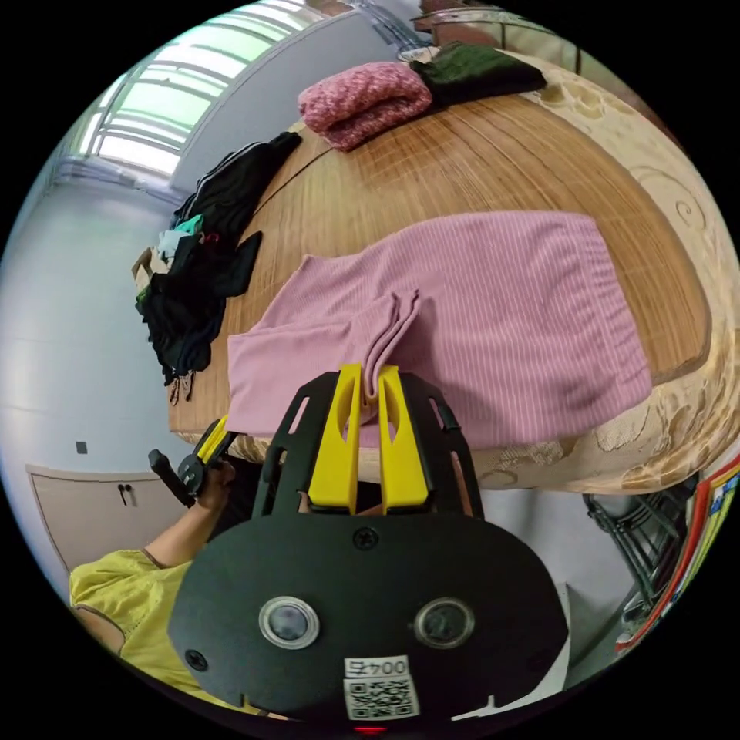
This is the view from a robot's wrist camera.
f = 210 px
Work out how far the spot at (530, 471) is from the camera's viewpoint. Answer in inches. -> I'd say 5.8 in.
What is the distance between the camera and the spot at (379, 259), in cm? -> About 21.7 cm.
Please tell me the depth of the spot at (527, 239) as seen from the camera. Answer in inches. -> Around 4.9 in.
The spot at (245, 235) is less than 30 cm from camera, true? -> No
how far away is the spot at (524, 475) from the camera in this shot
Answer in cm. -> Roughly 15.1 cm from the viewpoint.
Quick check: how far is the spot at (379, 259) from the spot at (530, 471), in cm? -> roughly 25.9 cm
